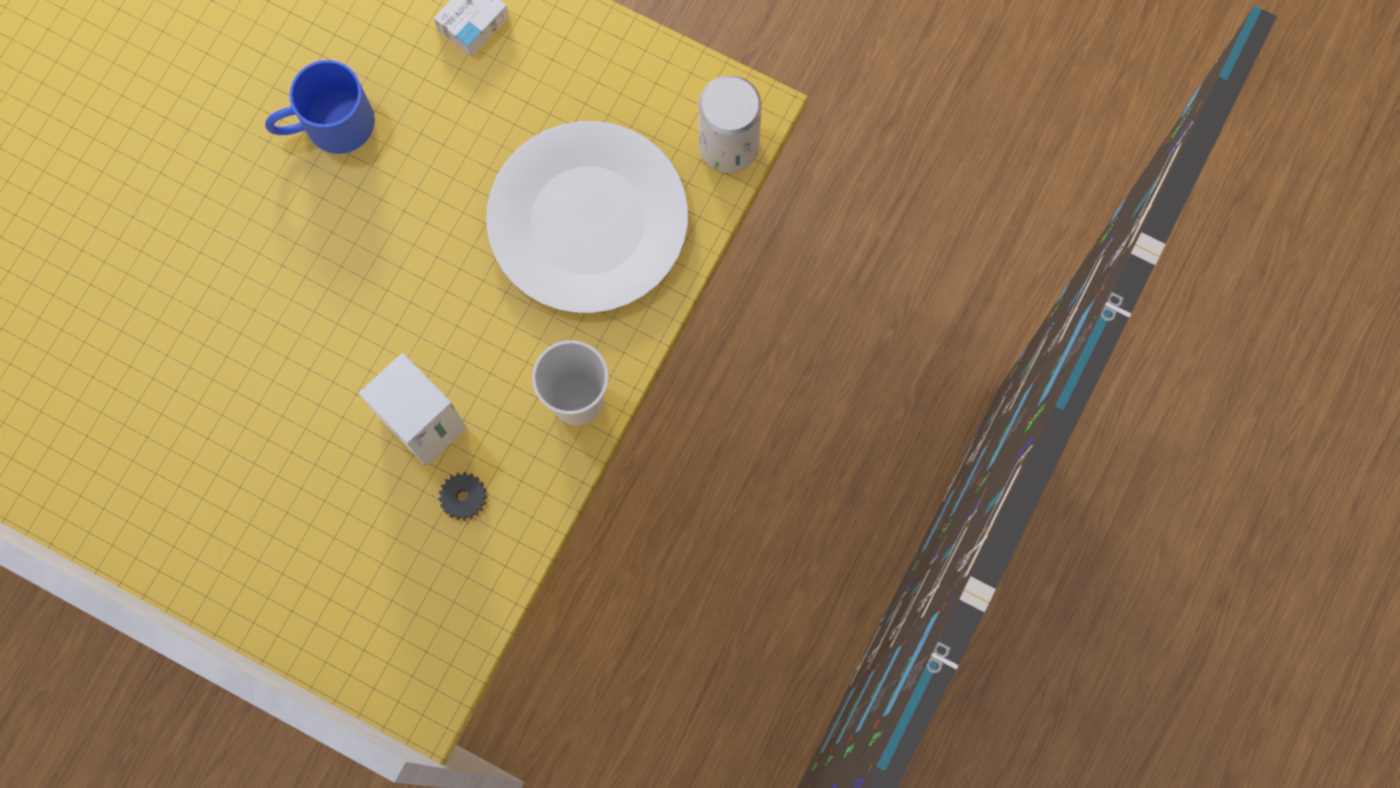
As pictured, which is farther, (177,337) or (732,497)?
(732,497)

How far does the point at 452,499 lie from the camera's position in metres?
1.873

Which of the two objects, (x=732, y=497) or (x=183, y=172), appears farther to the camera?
(x=732, y=497)

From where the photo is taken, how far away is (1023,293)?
269.9 cm

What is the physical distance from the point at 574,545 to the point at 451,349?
751 millimetres

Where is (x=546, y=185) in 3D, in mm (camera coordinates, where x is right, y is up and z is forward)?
(-168, 228, 1958)

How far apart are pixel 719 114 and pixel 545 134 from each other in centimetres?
21.6

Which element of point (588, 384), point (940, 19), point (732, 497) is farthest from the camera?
point (940, 19)

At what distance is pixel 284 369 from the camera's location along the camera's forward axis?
1917mm

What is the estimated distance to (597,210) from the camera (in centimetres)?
195.1

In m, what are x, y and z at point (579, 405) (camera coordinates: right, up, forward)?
(-0.128, -0.012, 1.901)

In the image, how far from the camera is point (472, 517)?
1.877 metres

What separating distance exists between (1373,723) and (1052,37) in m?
1.129

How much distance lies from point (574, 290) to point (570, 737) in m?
0.873

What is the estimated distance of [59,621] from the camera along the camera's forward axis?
2.597 metres

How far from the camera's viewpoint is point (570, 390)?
6.251ft

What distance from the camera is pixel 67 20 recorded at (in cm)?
201.1
